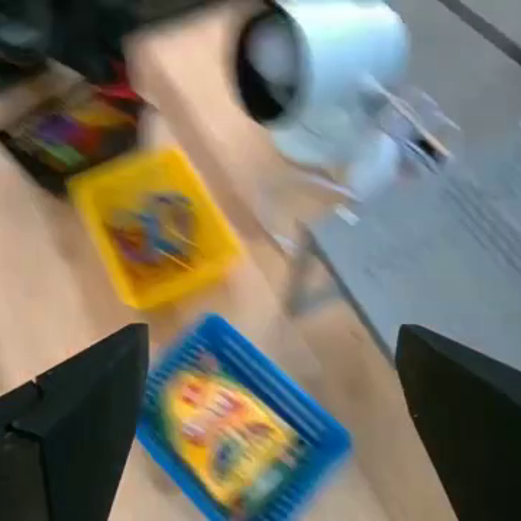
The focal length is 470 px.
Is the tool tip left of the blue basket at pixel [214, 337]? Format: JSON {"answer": false}
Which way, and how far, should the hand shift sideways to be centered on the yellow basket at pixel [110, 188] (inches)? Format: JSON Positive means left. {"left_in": 5.3}
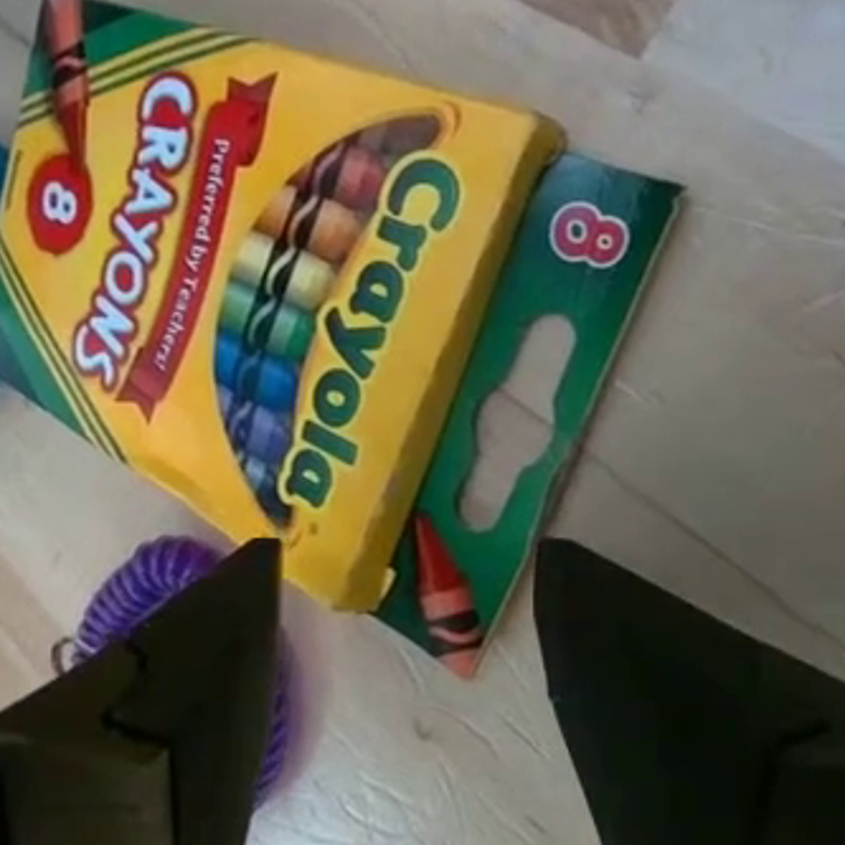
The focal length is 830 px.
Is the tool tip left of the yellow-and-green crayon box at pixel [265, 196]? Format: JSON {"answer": false}
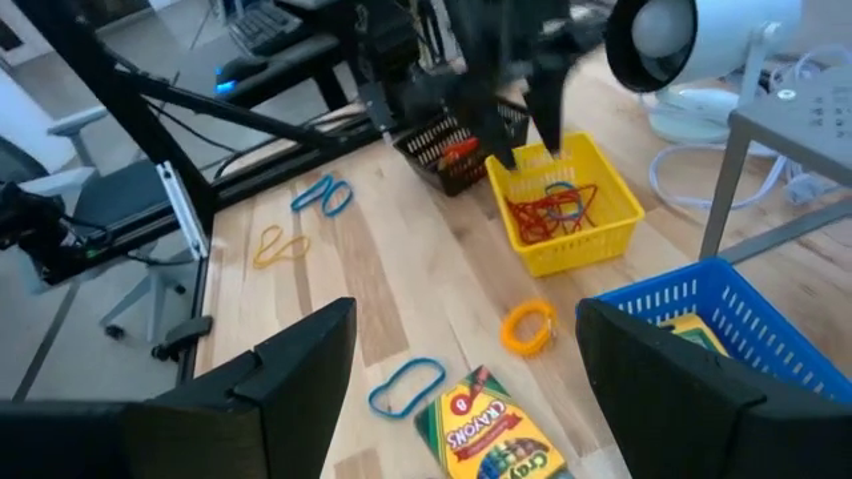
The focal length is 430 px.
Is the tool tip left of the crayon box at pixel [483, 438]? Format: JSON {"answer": true}
